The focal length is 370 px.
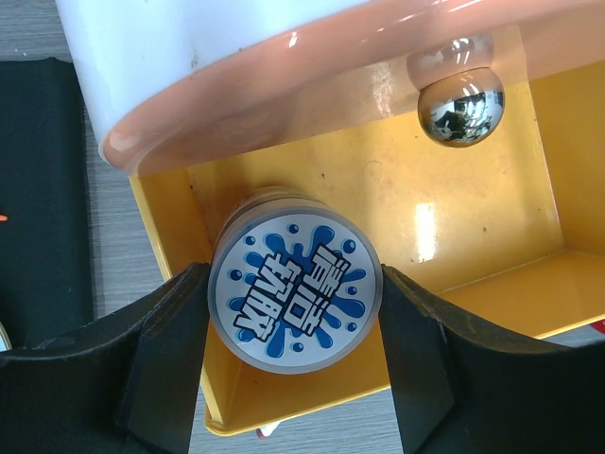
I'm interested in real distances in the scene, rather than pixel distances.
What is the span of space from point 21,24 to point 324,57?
331 millimetres

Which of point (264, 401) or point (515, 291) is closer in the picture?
point (264, 401)

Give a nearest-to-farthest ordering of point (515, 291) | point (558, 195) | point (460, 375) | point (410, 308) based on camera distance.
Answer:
point (460, 375)
point (410, 308)
point (515, 291)
point (558, 195)

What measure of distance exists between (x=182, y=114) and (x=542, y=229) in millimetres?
224

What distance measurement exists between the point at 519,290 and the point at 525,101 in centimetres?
11.0

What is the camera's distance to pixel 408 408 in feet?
0.248

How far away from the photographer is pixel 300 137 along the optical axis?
132 millimetres

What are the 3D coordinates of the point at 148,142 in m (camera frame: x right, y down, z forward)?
(-0.039, -0.022, 0.092)

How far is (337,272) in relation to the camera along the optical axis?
0.412 feet

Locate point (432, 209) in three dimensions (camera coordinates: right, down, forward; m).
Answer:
(0.076, -0.011, 0.218)

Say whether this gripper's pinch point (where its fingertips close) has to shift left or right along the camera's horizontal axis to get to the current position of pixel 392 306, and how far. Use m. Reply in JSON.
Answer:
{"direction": "right", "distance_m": 0.027}

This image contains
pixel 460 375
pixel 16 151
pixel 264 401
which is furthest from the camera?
pixel 16 151

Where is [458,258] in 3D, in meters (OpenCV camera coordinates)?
(0.093, 0.018, 0.222)

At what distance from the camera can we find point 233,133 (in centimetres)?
10.2

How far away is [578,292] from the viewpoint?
0.175m

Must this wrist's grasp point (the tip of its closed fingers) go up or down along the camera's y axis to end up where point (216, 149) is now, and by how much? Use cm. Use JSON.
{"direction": "up", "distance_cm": 4.3}

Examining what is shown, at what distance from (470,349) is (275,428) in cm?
31.6

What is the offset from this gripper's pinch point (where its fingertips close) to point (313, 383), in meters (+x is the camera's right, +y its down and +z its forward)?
(0.008, 0.049, 0.012)

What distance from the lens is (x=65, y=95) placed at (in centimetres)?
27.8

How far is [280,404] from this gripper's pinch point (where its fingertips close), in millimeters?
55

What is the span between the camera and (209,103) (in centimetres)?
7.6

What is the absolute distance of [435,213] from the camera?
21.9cm

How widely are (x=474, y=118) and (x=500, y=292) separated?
5.36 inches

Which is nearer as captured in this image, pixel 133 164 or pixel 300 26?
pixel 300 26

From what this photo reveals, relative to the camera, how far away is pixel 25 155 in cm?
28.4

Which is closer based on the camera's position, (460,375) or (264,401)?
(460,375)

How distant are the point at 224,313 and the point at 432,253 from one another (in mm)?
143
